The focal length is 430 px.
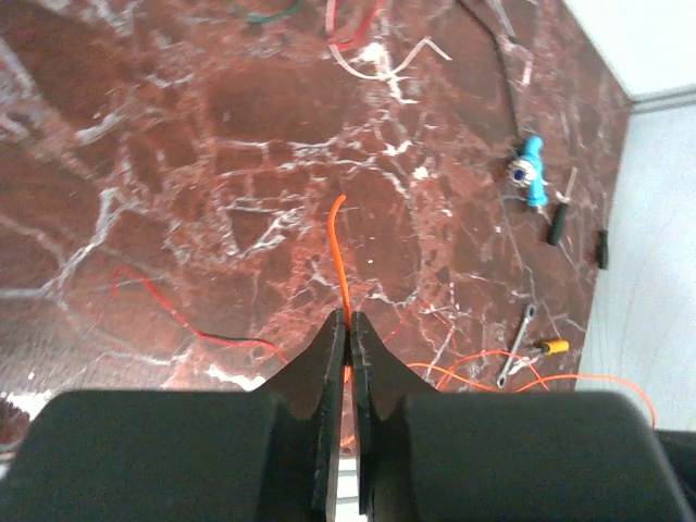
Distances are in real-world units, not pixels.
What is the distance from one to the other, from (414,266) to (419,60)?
229 mm

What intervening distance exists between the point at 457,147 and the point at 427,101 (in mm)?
71

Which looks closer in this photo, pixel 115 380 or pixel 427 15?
pixel 115 380

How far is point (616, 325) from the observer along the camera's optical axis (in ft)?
2.673

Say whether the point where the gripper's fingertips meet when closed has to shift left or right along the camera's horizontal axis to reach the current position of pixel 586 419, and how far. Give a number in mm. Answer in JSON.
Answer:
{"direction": "right", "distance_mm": 25}

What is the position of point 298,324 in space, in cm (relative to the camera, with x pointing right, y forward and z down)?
(-4.8, 40.0, 5.8)

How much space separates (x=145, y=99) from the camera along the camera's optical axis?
11.94 inches

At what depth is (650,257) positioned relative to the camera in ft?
2.615

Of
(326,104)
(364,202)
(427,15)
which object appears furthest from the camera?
(427,15)

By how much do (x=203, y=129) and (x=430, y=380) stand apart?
38.0 cm

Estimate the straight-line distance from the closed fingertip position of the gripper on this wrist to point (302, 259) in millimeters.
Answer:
251

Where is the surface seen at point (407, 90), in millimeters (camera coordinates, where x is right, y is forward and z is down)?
(63, 459, -186)

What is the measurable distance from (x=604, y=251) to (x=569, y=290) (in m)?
0.124

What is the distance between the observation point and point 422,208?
1.607 ft

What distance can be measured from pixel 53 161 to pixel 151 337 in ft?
0.453

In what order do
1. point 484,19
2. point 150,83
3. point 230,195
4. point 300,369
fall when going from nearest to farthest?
point 300,369, point 150,83, point 230,195, point 484,19

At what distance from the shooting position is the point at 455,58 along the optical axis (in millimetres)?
501

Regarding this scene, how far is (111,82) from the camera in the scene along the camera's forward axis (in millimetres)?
290

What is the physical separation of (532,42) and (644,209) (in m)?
0.439

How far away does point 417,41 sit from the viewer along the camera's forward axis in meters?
0.462

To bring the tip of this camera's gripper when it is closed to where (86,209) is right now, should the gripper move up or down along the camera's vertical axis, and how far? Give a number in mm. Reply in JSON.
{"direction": "up", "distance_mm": 54}

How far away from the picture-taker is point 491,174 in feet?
1.854

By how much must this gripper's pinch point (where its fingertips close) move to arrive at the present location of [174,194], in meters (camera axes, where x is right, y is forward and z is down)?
(-0.127, 0.172, -0.070)

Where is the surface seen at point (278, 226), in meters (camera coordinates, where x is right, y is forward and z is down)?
(-0.063, 0.379, -0.032)

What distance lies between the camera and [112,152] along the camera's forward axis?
29.4cm

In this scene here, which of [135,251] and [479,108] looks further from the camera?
[479,108]

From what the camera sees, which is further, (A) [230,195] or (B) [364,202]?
(B) [364,202]
